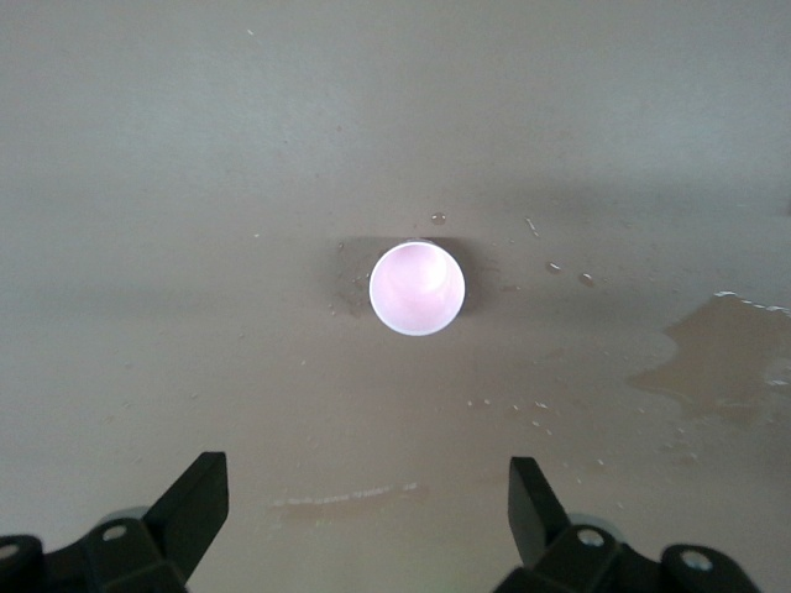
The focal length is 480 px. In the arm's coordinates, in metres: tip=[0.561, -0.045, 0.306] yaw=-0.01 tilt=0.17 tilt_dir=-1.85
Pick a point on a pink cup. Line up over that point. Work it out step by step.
Pink cup: at (415, 289)
Where the gripper would land: (402, 291)
Offset right in the picture ≈ 0.013 m
Offset up in the picture ≈ 0.000 m
Picture right, in the arm's axes = (cos(yaw), sin(yaw)) = (cos(-0.01), sin(-0.01)) = (1.000, -0.010)
Picture up, in the arm's axes = (-sin(yaw), cos(yaw)) = (0.010, 1.000)
Move = offset right × picture right + offset up × picture up = 0.013 × (1.000, -0.010) + 0.000 × (0.010, 1.000) = (0.013, 0.000) m
Goal = tip + move = (0.561, -0.045) + (0.013, 0.000) = (0.574, -0.045) m
Length of the move = √(0.013² + 0.000²) = 0.013 m
Lined up before the move (within 0.02 m)? 0.013 < 0.02, so yes
